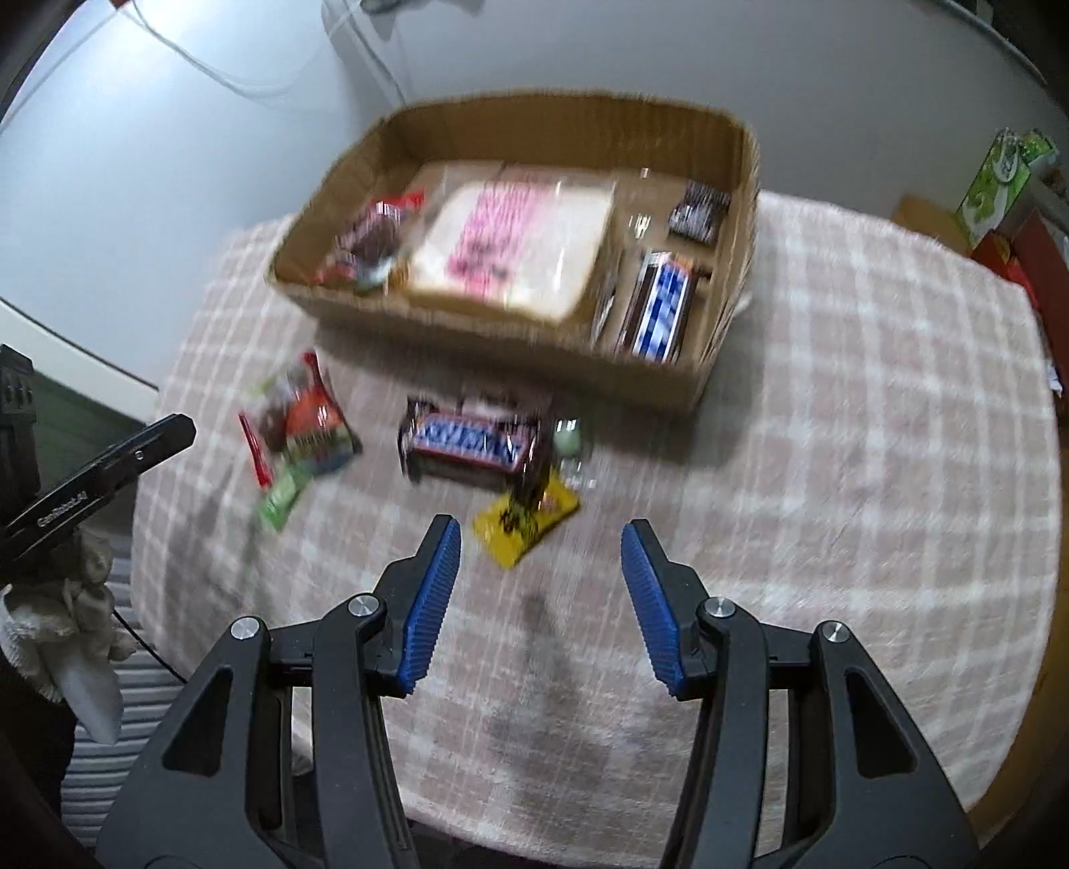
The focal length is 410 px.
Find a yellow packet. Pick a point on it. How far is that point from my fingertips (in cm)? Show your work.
Where the fingertips would meet: at (540, 536), depth ~ 12.9 cm
Yellow packet: at (510, 529), depth ~ 18.1 cm
Forward = object depth - fingertip depth = 18.1 - 12.9 = 5.2 cm
Right of the fingertips ~ -1.3 cm
Down from the fingertips ~ 1.2 cm
Total distance = sqrt(forward**2 + right**2 + down**2) = sqrt(5.2**2 + (-1.3)**2 + 1.2**2) = 5.5 cm
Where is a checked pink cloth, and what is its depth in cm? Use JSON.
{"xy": [862, 466], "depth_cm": 15.3}
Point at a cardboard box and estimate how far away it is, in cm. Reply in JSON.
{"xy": [651, 146], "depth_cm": 20.3}
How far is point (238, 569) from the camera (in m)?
0.214
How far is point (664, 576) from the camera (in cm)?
8.7
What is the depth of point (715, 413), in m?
0.181
